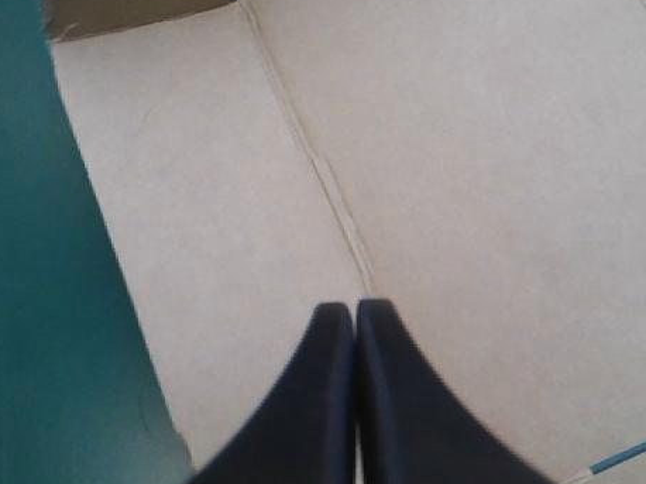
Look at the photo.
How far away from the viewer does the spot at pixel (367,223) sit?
34.4 cm.

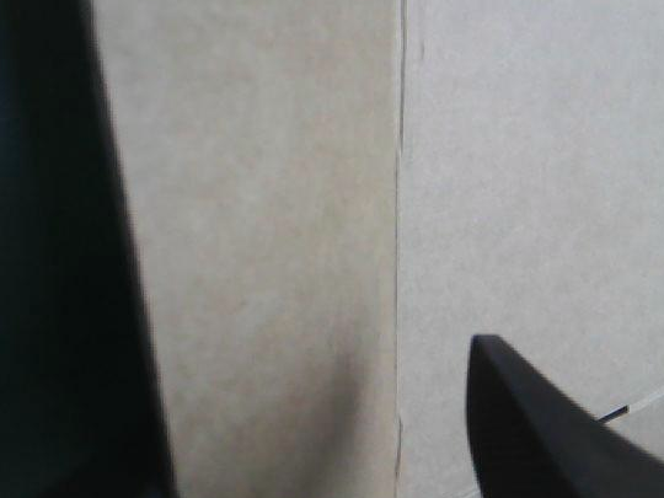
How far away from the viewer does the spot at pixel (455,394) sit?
20.3 cm.

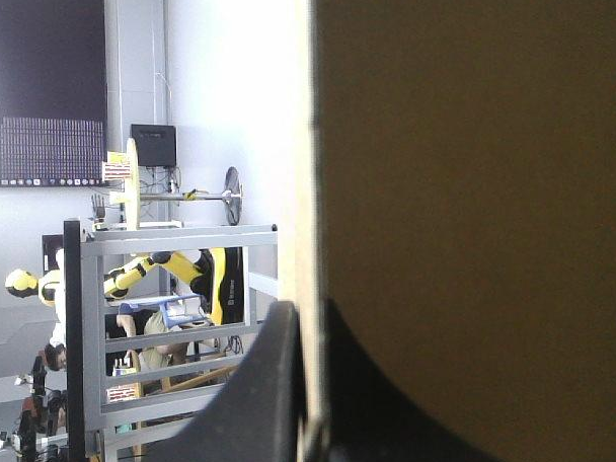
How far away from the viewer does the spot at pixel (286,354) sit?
9.2 cm.

